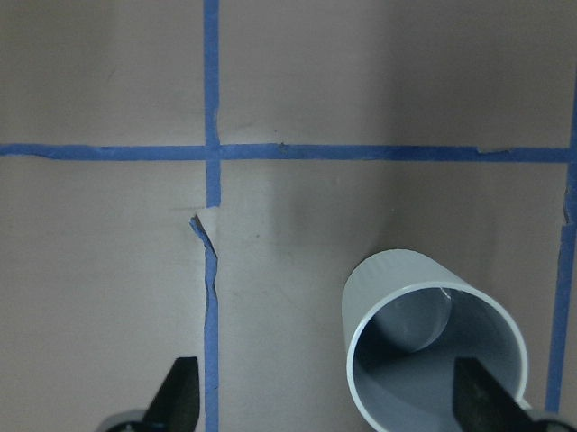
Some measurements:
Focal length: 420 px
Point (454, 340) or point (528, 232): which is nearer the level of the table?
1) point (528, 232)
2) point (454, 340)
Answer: 1
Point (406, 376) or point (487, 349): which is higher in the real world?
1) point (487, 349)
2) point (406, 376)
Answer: 1
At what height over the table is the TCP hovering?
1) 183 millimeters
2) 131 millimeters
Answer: 2
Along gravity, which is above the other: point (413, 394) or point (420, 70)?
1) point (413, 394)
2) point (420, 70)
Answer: 1
